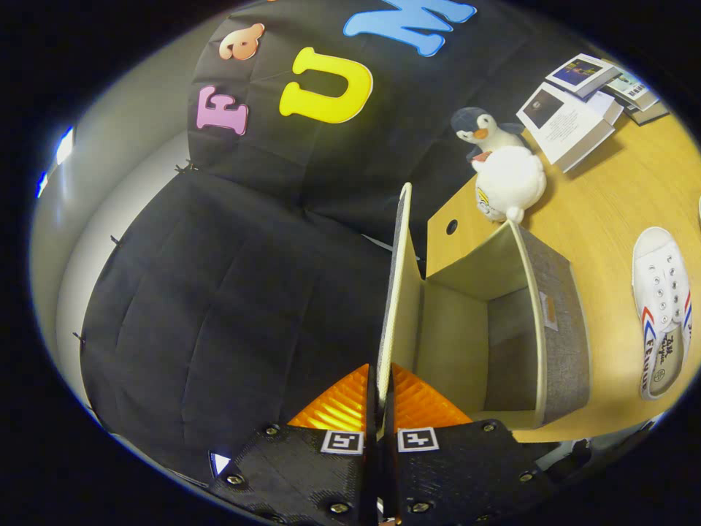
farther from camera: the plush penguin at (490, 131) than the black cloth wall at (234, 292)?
No
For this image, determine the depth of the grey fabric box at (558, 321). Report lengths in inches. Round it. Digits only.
7
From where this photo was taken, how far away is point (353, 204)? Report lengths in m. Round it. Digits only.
1.03
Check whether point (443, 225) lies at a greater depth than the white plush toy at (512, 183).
Yes
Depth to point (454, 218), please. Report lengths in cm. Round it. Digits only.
74
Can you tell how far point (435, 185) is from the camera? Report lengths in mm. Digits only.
821
